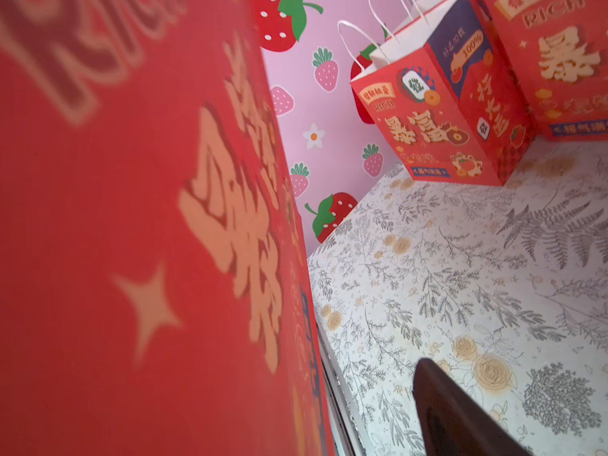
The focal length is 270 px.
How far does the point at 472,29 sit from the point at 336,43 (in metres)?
0.379

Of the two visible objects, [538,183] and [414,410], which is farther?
[538,183]

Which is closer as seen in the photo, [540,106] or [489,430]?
[489,430]

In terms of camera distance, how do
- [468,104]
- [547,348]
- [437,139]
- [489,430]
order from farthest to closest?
[437,139], [468,104], [547,348], [489,430]

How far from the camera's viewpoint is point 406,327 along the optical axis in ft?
1.452

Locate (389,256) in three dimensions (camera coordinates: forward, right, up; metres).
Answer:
(0.564, 0.179, -0.055)

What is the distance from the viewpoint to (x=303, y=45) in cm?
66.5

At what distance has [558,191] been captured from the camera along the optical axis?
0.398 m

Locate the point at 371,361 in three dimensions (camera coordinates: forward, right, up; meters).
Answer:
(0.452, 0.112, -0.208)

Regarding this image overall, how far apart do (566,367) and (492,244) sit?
0.579ft

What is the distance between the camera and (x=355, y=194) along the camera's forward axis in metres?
0.837

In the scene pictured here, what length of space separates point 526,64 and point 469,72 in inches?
2.92

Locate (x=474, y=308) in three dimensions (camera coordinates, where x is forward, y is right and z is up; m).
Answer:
(0.386, 0.243, -0.107)

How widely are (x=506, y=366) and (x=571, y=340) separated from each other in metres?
0.070

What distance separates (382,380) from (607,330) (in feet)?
0.879

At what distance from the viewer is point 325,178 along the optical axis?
79.7cm

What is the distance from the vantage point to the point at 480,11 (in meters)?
0.383

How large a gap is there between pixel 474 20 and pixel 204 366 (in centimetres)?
51.7

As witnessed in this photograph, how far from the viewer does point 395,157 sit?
82.9cm

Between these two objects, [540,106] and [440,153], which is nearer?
[540,106]

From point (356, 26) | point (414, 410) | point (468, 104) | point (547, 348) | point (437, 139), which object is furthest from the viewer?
point (356, 26)

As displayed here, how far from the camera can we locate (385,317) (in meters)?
0.482

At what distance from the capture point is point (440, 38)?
37.1 cm
